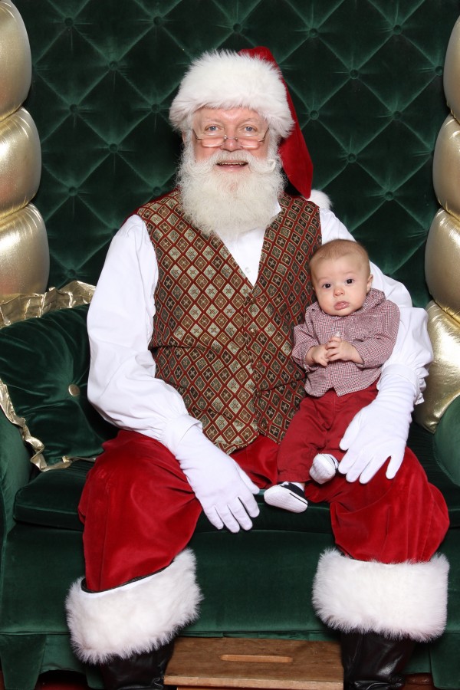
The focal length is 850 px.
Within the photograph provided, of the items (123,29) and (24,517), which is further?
(123,29)

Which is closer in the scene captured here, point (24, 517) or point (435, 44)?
point (24, 517)

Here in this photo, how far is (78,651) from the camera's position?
1.97m

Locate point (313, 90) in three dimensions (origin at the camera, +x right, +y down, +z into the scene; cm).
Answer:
(28, -86, 288)

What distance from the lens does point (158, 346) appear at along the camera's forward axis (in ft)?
7.87

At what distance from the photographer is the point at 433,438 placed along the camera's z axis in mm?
2629

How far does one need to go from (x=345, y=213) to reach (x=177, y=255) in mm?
797

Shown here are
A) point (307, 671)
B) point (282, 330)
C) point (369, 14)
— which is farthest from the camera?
point (369, 14)

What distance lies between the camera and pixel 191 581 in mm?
1993

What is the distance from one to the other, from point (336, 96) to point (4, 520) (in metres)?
1.75

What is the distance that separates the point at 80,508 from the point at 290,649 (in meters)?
0.60

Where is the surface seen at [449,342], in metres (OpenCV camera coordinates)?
(0.70, -0.01, 2.71)

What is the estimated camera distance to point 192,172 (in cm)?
245

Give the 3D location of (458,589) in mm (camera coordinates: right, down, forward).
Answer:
(552, 593, 2064)

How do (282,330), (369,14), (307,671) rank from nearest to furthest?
(307,671), (282,330), (369,14)

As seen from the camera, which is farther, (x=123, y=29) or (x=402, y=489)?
(x=123, y=29)

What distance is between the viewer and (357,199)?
292 cm

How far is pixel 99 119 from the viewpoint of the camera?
9.51 feet

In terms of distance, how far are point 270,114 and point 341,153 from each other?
1.67ft

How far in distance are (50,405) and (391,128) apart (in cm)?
146

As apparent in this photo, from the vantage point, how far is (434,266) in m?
2.79

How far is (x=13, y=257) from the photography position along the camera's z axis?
271cm

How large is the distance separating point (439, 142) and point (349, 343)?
3.01 ft
